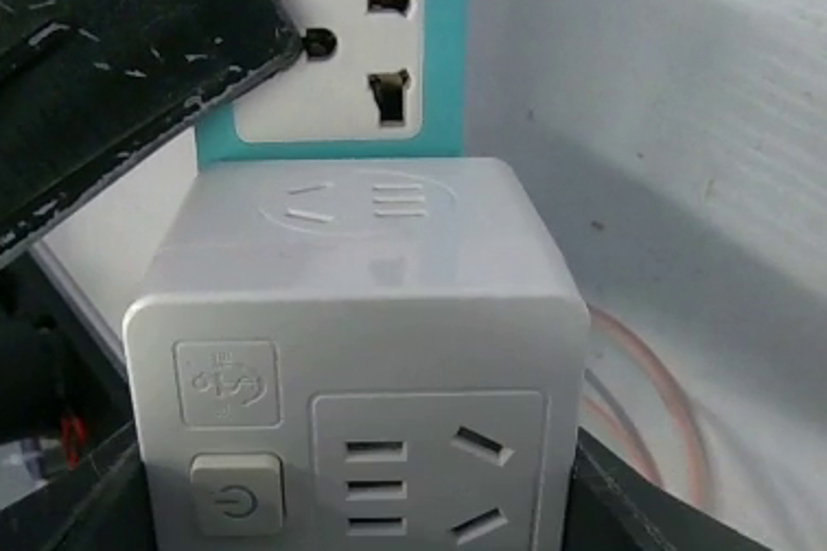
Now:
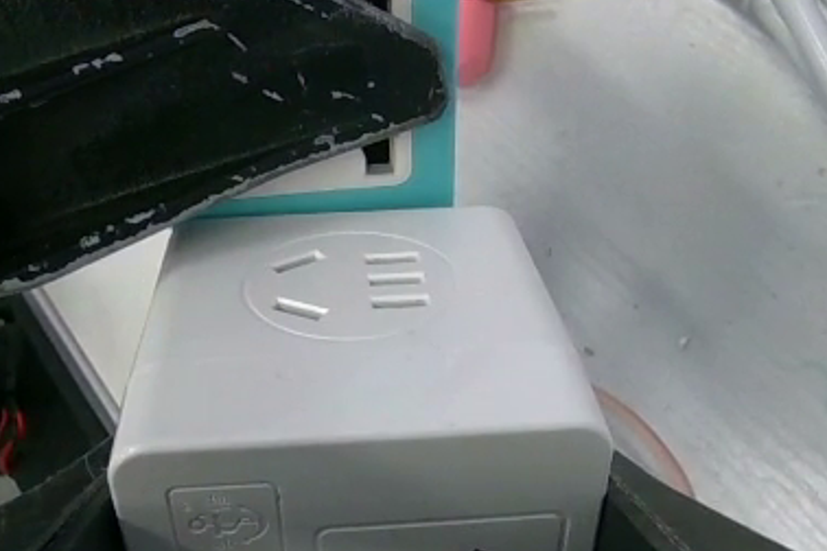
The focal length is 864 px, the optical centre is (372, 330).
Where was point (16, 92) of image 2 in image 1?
moved
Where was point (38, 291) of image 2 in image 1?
[72, 292]
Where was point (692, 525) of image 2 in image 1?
on the gripper
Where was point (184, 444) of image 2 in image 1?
moved
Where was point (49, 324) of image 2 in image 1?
[87, 320]
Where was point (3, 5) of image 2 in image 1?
moved
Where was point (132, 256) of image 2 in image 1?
[144, 236]
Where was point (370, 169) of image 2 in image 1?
moved
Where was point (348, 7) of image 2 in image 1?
moved
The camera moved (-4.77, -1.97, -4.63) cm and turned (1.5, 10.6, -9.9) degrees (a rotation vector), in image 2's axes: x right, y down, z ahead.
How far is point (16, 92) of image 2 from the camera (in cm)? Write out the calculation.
In image 1: it moved, so can't triangulate
Depth ≈ 11.4 cm
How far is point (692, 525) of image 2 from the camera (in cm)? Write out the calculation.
In image 1: it moves with the camera, so can't triangulate
Depth ≈ 9.4 cm
